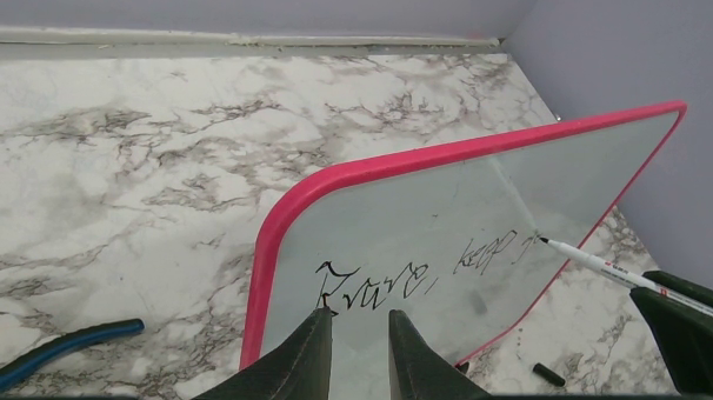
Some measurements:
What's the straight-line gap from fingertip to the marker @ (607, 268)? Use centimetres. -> 21.5 cm
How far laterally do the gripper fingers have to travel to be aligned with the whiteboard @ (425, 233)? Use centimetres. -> right: 2.7 cm
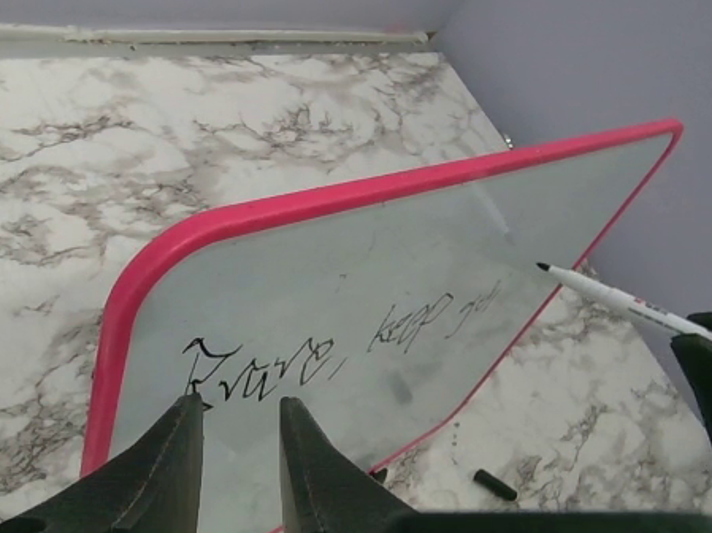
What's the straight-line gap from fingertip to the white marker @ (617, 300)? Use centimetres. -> 22.1 cm
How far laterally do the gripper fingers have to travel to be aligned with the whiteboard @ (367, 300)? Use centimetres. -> right: 4.3 cm
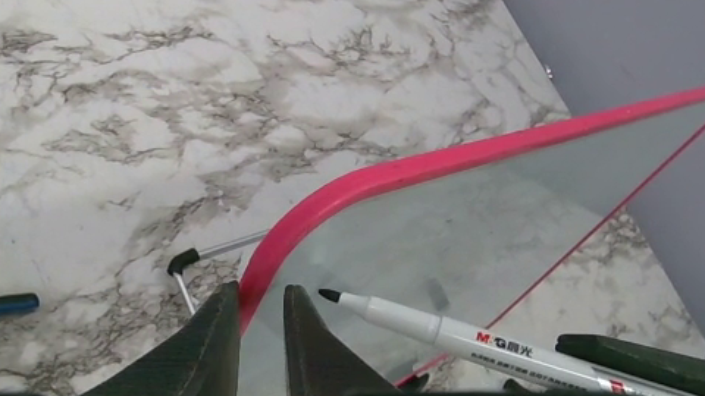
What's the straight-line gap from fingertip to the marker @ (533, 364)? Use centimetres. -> 7.6 cm
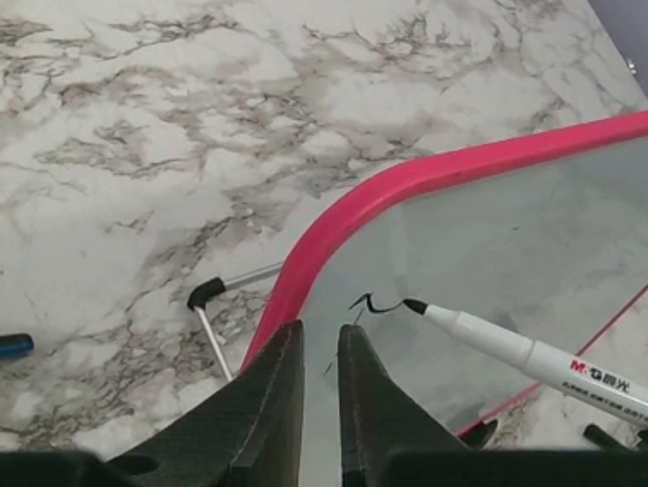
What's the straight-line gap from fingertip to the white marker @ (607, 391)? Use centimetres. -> 7.5 cm
